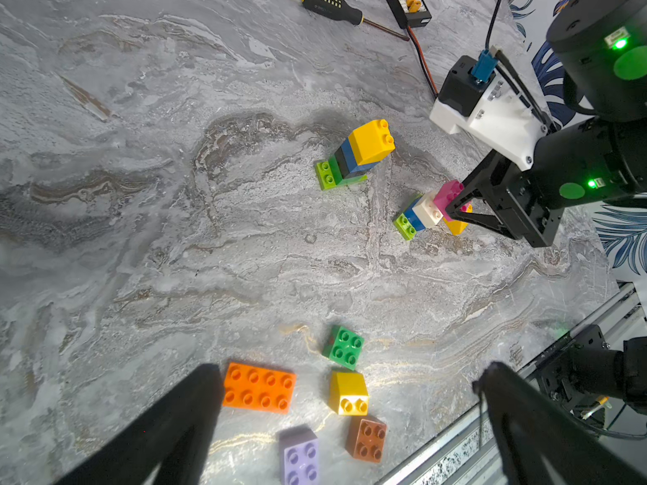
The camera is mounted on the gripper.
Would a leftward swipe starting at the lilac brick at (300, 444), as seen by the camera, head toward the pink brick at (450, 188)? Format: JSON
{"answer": "no"}
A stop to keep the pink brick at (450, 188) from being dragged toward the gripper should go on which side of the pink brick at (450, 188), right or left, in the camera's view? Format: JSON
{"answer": "left"}
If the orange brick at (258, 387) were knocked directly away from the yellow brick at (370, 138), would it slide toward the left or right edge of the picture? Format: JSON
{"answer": "left"}
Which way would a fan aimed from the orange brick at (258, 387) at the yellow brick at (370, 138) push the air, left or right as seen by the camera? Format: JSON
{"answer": "right"}
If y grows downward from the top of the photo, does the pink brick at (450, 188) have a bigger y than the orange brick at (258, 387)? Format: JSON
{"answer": "no"}
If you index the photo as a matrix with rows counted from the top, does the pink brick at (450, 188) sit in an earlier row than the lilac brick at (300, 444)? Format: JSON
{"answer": "yes"}
